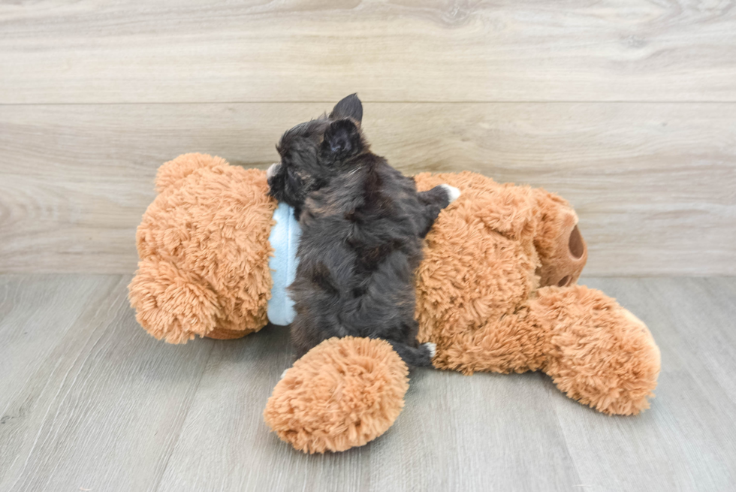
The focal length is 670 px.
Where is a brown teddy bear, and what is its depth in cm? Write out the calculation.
Position in the image: (456, 285)
Edges: (140, 267), (651, 338)
Apparent size = √((651 − 140)² + (338 − 267)²) = 516 px
Real size ≈ 46.0 cm
Distance from the camera = focal length × real size / apparent size = 670 × 46.0 / 516 = 59.7 cm
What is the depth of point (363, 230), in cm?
55.3
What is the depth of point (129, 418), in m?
0.585
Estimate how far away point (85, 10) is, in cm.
66.8
